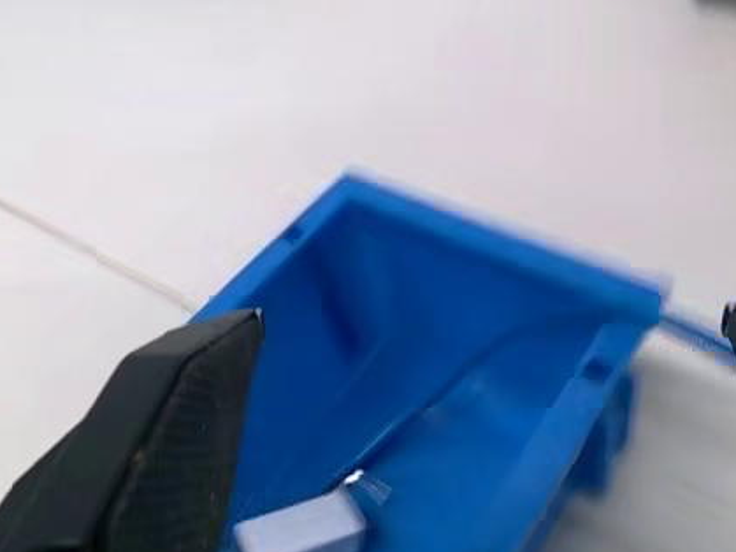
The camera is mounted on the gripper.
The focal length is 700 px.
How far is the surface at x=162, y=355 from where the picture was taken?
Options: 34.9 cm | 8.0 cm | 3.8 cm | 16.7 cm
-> 8.0 cm
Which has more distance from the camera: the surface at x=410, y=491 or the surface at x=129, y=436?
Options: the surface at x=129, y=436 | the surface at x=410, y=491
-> the surface at x=410, y=491
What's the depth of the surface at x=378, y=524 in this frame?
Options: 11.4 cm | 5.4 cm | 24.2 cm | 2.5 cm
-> 24.2 cm
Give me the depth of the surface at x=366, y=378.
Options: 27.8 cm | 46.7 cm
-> 27.8 cm
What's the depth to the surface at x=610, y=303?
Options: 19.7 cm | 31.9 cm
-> 19.7 cm
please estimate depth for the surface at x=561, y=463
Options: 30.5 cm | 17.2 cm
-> 17.2 cm
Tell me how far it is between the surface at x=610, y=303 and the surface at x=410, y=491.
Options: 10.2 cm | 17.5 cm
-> 10.2 cm
